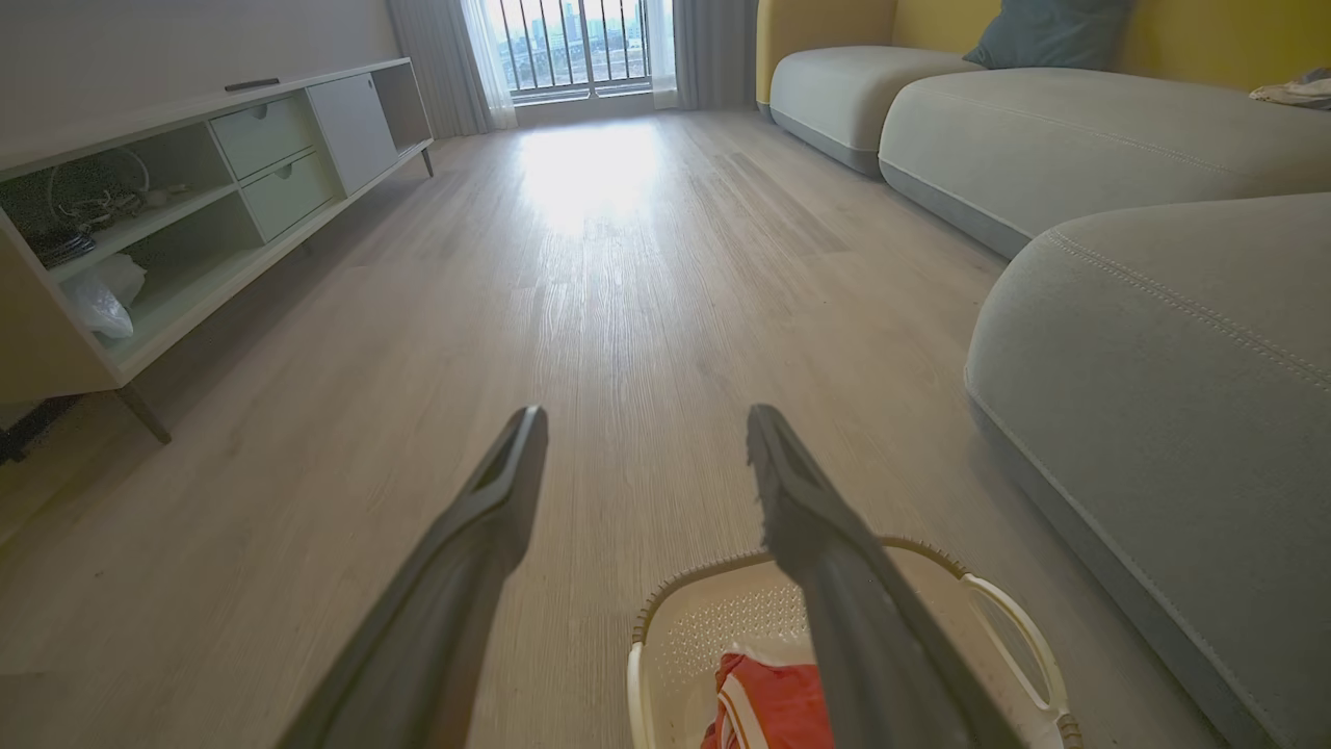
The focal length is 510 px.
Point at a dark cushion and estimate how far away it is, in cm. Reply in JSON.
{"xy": [1049, 31], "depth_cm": 140.3}
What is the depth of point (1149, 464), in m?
0.431
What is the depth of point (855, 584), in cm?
6.9
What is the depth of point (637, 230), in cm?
158.2
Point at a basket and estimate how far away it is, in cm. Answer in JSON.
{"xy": [686, 644], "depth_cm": 47.0}
